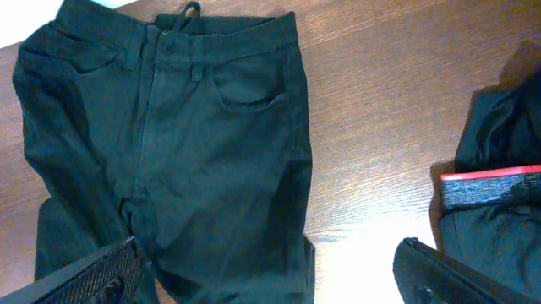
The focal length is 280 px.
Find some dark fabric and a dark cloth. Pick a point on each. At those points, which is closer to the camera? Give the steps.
Dark fabric: at (167, 152), depth ≈ 37.9 cm
Dark cloth: at (491, 222), depth ≈ 33.7 cm
Compare the depths: 33.7 < 37.9
Closer: dark cloth
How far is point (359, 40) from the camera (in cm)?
38.7
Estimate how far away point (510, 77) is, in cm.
37.2
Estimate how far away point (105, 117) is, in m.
0.382
